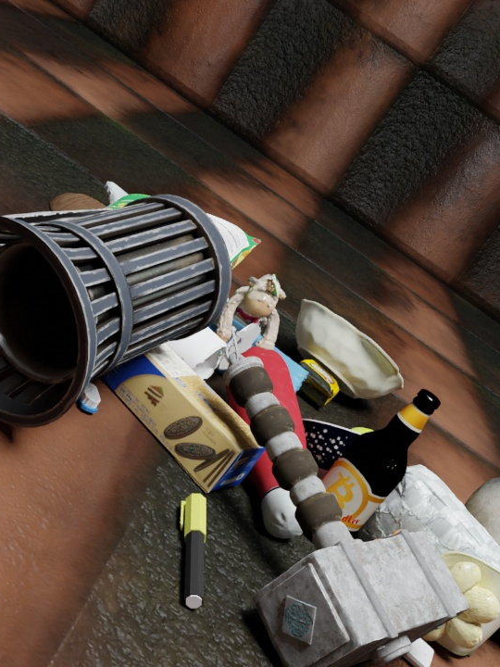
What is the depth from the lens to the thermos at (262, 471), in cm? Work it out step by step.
Edge pixels: (250, 347), (301, 535)
Physical size across the view ≈ 19.9 cm
Size in the image = √((301 - 250)² + (535 - 347)²) = 195 px
Focal length ≈ 850 px
Distance from the camera = focal length · physical size / size in the image = 850 · 19.9 / 195 = 86.7 cm
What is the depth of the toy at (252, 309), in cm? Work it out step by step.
Edge pixels: (271, 273), (255, 345)
Physical size across the view ≈ 8.8 cm
Size in the image = √((271 - 255)² + (345 - 273)²) = 74 px
Distance from the camera = focal length · physical size / size in the image = 850 · 8.8 / 74 = 101.1 cm
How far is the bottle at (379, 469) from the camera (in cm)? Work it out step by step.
Edge pixels: (306, 436), (440, 402)
Physical size across the view ≈ 13.3 cm
Size in the image = √((440 - 306)² + (436 - 402)²) = 138 px
Distance from the camera = focal length · physical size / size in the image = 850 · 13.3 / 138 = 81.9 cm
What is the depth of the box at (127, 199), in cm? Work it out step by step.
Edge pixels: (105, 192), (221, 229)
Physical size across the view ≈ 18.0 cm
Size in the image = √((221 - 105)² + (229 - 192)²) = 122 px
Distance from the camera = focal length · physical size / size in the image = 850 · 18.0 / 122 = 125.4 cm
